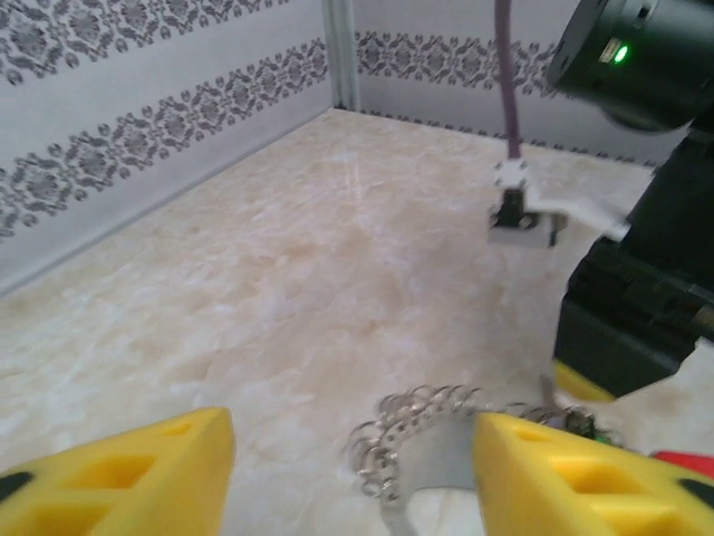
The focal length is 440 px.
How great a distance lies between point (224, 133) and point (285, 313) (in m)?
0.376

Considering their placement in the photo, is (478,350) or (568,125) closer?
(478,350)

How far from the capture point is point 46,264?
1.607ft

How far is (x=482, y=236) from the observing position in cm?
44.9

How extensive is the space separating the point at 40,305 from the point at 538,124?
0.676 m

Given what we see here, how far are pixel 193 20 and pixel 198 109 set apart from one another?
0.359 ft

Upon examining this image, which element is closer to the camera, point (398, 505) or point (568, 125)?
point (398, 505)

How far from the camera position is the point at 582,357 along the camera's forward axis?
22.8 cm

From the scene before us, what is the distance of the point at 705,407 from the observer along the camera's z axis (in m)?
0.287

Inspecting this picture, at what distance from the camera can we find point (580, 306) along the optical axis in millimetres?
218

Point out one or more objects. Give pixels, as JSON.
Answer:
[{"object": "keyring", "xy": [430, 433]}]

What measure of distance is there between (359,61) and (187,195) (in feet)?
1.348

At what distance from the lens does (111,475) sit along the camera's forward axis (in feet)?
0.239

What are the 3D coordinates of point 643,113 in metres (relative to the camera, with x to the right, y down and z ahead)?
(0.121, -0.065, 0.179)

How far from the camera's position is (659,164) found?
1.900 ft

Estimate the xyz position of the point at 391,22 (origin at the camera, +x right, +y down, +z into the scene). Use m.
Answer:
(0.067, -0.400, 0.701)

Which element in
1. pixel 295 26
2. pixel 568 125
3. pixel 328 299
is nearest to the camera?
pixel 328 299

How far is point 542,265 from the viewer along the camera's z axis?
16.04 inches
